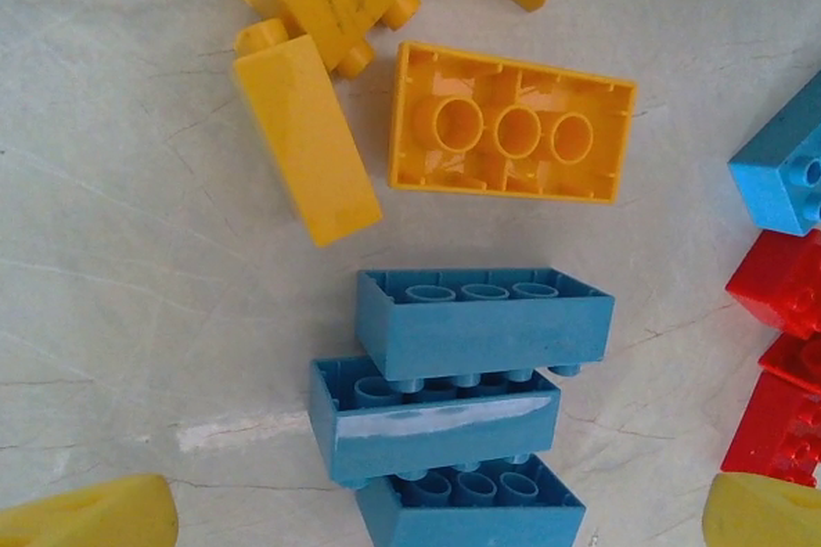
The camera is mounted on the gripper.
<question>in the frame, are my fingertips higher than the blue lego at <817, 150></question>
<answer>nope</answer>
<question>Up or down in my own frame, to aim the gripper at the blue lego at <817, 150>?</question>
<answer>up</answer>
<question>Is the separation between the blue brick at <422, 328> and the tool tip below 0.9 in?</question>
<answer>nope</answer>
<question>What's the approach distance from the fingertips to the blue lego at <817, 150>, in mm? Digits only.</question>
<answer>110</answer>
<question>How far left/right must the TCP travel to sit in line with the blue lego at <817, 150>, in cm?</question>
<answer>12.4 to the right</answer>
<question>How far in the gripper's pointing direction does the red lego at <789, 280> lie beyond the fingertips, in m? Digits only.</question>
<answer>0.104</answer>
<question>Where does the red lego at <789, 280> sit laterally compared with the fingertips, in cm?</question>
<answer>12.4 to the right</answer>
